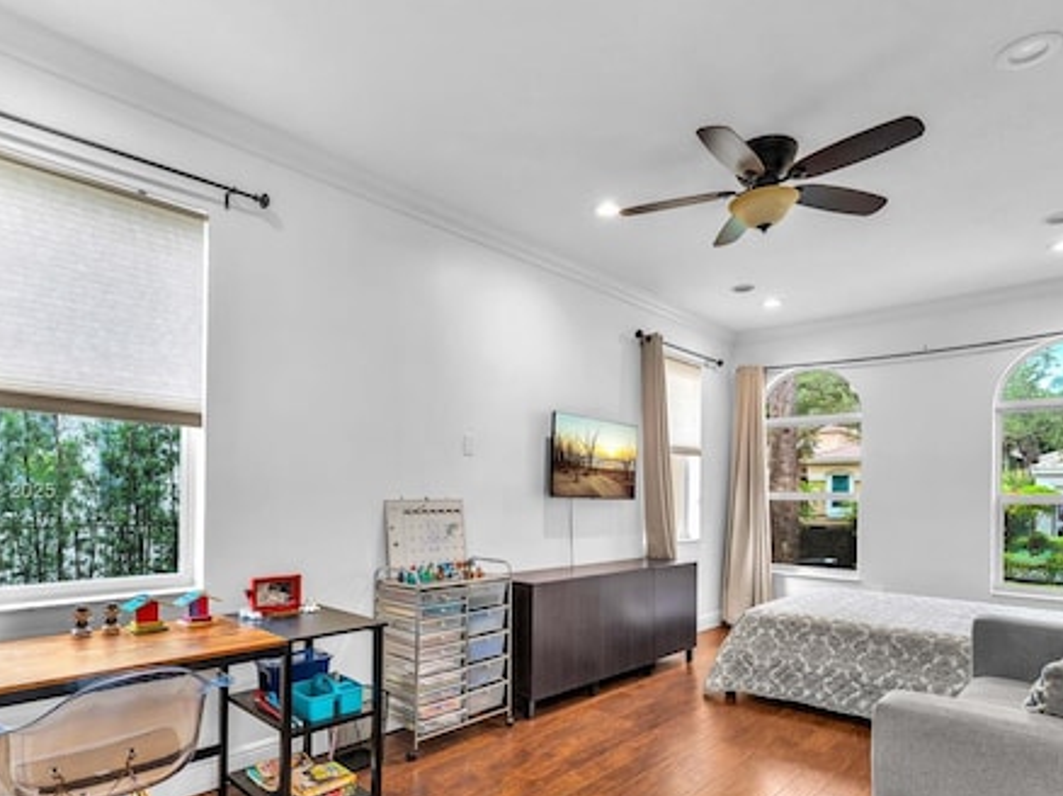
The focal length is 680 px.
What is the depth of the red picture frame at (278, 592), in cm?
278.9
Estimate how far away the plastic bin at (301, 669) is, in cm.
265.8
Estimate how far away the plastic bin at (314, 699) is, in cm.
252.7
